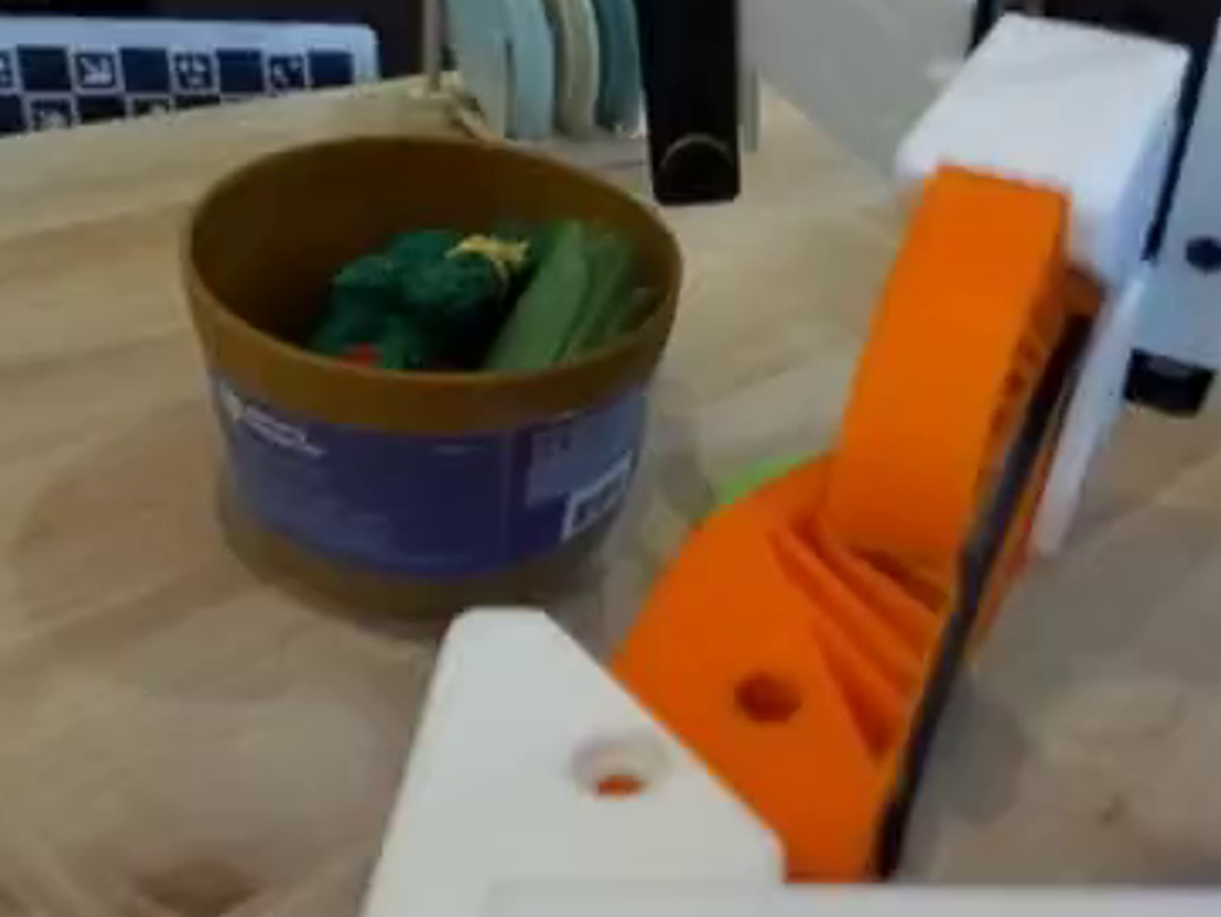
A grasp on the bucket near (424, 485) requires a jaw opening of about 11cm.
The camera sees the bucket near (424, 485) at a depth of 31cm.
